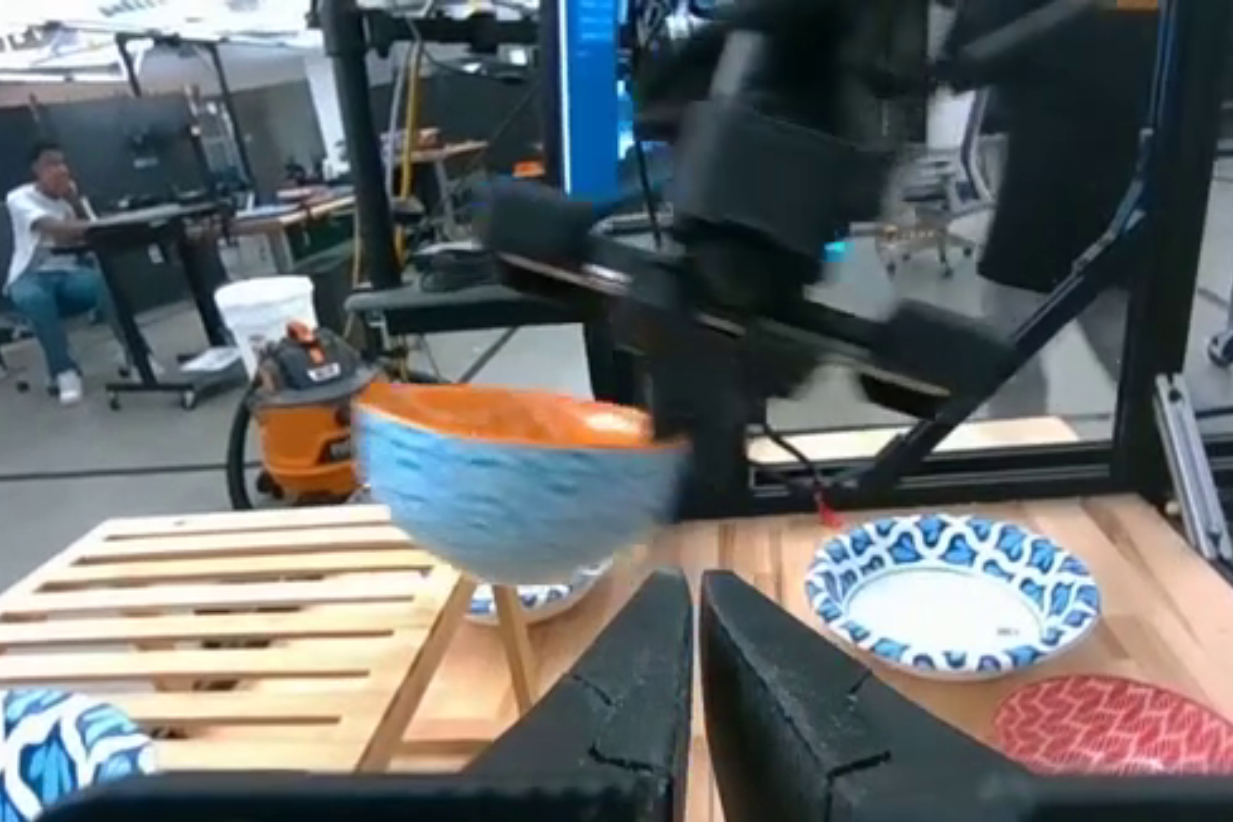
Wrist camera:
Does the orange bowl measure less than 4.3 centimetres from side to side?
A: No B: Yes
A: No
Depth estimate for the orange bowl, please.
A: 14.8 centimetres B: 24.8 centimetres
B: 24.8 centimetres
